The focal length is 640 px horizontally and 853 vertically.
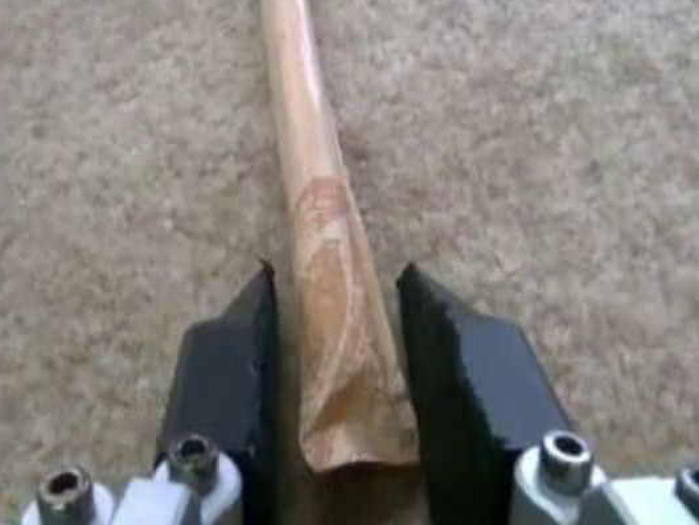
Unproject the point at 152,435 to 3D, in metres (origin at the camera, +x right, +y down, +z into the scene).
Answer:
(-0.037, 0.024, 0.115)

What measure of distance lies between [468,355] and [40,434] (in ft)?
0.267

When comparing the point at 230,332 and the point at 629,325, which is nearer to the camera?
the point at 230,332

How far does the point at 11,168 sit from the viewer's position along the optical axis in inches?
6.32

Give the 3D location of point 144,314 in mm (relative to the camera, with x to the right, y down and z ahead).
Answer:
(-44, 8, 131)

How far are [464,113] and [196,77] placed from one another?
7.5 centimetres

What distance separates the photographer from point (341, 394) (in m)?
0.104

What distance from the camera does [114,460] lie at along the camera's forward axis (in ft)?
0.368

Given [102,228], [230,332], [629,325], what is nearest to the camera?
[230,332]

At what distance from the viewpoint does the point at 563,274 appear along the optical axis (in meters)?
0.132

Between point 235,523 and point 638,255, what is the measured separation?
0.096m

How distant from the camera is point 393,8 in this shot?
19.5 cm

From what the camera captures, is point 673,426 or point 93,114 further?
point 93,114

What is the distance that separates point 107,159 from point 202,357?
0.283 ft

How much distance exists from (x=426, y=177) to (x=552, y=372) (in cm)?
4.8

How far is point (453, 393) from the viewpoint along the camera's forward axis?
0.299ft

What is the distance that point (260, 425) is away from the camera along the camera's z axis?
0.082m

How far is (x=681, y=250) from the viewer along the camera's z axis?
0.441 feet

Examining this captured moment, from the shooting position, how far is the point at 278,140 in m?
0.152

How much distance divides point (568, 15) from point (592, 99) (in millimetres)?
31

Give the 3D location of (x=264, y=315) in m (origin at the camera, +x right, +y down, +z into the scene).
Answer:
(-0.014, 0.007, 0.102)

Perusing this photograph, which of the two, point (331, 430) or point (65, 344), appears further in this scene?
point (65, 344)

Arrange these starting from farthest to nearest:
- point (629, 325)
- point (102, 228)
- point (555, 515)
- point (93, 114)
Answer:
1. point (93, 114)
2. point (102, 228)
3. point (629, 325)
4. point (555, 515)
